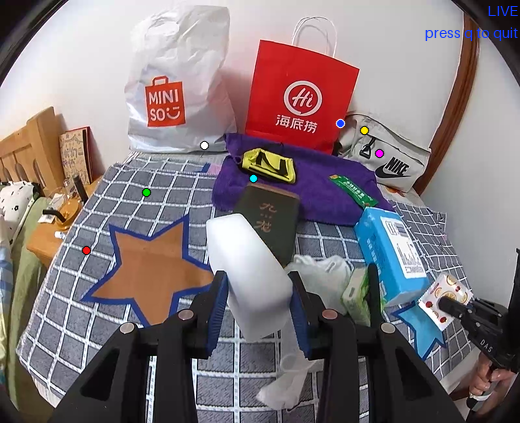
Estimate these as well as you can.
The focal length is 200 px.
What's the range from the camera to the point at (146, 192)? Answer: 309 millimeters.
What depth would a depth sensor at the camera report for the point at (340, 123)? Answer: 405 millimeters.
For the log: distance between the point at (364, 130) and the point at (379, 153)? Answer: 75 millimeters.
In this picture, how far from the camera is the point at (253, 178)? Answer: 353 millimeters.
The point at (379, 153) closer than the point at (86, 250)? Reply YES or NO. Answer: NO.
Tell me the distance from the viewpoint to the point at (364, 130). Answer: 425 millimeters.
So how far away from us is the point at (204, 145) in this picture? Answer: 389 millimeters.
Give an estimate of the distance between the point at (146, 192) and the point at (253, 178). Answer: 194 millimeters.
